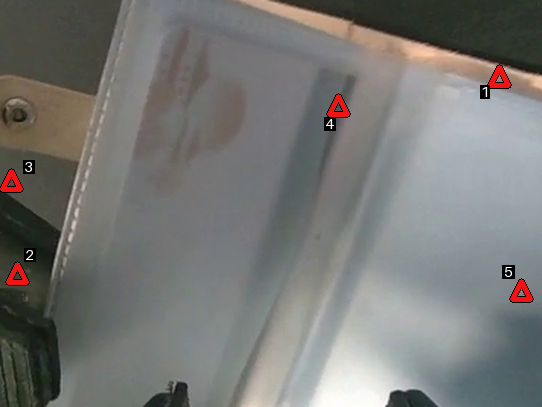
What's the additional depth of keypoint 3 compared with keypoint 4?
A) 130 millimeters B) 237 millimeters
A
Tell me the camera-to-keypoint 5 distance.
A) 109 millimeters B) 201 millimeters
A
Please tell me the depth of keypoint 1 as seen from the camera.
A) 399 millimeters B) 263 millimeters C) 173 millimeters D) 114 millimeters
D
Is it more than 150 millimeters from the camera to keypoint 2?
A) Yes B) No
B
